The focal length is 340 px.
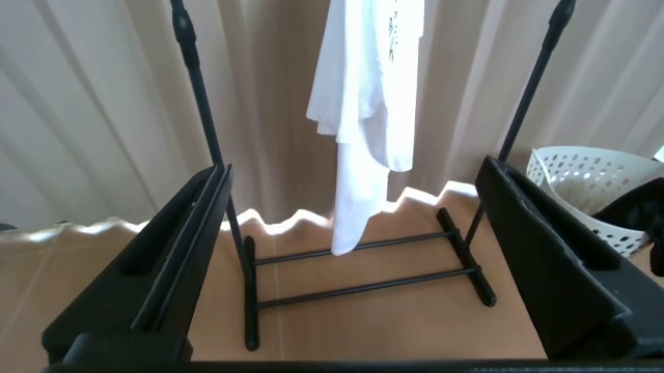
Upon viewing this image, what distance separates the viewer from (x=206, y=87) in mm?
901

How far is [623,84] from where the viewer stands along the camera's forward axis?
117.7cm

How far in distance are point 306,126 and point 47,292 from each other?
41.51 inches

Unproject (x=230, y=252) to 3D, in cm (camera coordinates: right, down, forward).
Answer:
(-36.5, 24.6, 125.8)

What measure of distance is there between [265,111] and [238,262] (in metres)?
0.569

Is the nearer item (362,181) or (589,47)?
(362,181)

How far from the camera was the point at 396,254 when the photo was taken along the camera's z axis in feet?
4.058

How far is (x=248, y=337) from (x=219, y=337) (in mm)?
98

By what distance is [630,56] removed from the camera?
1.096m

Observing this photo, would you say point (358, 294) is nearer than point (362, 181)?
No

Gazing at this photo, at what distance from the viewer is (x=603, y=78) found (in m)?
1.140

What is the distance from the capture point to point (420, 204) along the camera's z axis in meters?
1.423

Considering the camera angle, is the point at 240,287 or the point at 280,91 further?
the point at 240,287

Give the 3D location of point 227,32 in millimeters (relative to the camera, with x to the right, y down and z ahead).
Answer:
(-245, -369, 817)

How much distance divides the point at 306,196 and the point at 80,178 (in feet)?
2.482

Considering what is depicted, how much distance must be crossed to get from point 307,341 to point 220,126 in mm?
687

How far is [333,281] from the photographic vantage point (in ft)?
3.804

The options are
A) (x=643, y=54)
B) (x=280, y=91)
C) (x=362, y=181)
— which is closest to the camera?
(x=362, y=181)

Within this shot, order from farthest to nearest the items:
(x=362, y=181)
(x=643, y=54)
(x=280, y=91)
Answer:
(x=643, y=54) > (x=280, y=91) > (x=362, y=181)

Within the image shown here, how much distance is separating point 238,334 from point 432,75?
3.259 feet

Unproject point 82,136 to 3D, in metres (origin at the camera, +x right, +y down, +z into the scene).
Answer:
(-0.722, -0.145, 0.985)

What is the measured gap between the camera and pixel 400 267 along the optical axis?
47.03 inches

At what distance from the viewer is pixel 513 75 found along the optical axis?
107.8cm
